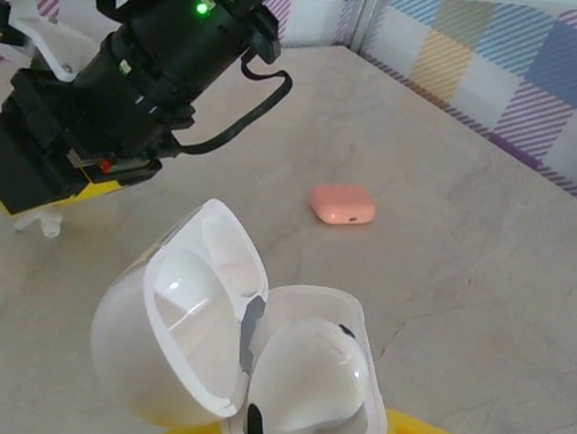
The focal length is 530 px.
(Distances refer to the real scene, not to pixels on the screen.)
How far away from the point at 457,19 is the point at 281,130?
40.8 centimetres

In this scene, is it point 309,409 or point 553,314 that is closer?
point 309,409

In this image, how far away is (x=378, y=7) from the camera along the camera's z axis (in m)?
0.90

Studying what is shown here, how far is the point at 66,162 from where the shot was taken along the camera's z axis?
0.999 feet

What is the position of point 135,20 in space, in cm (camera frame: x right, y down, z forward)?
(-7.9, -10.1, 27.9)

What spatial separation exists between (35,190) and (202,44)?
128 millimetres

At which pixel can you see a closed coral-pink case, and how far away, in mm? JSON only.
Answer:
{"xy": [340, 204], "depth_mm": 474}

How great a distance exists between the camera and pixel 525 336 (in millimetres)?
427

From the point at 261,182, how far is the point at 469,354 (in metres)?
0.24

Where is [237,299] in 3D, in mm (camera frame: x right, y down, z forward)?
(-8, 13, 83)

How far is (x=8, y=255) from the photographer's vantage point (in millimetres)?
350

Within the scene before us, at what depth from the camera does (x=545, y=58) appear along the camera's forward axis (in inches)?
29.24

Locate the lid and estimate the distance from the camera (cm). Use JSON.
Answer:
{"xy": [186, 314], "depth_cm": 6.8}

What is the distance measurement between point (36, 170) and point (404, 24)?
2.420 ft

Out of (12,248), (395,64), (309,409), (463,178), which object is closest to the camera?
(309,409)

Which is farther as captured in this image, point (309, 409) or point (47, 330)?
point (47, 330)

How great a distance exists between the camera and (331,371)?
0.06 metres

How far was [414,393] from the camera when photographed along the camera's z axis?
34.9 cm

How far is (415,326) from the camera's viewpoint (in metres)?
0.40
